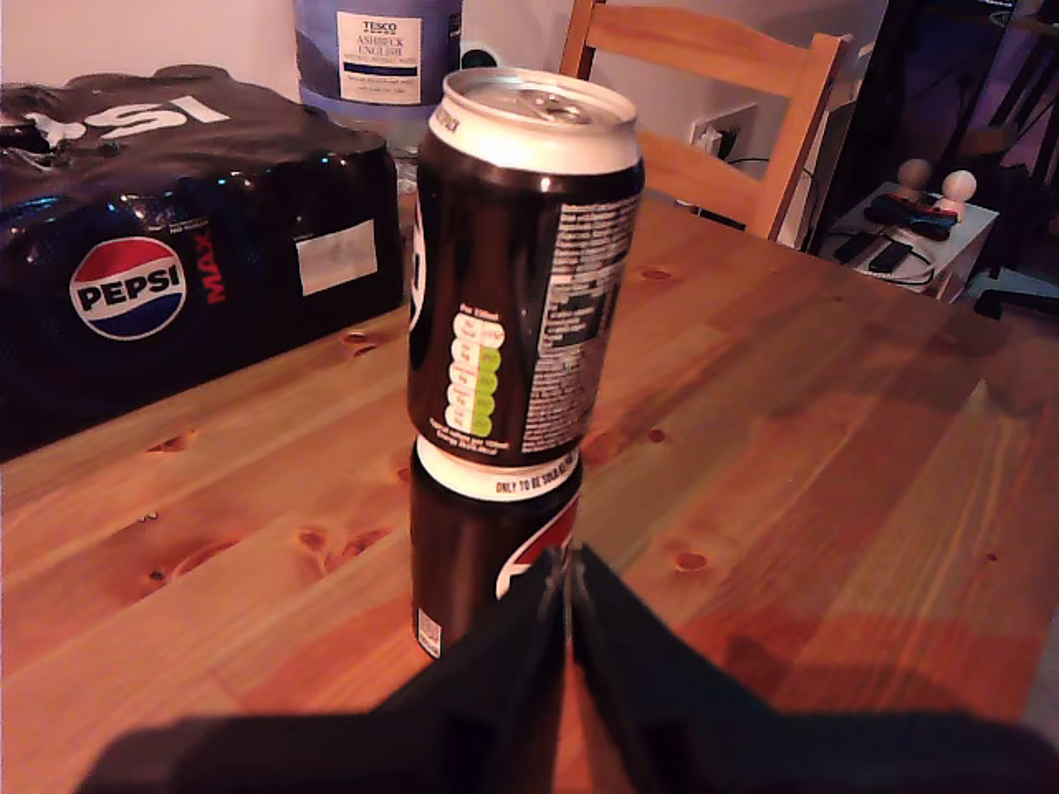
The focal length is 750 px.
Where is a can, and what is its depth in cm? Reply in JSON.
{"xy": [531, 166], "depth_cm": 18.5}
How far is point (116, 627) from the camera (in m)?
0.318
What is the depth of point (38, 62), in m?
0.561
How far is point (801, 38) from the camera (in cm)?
158.1
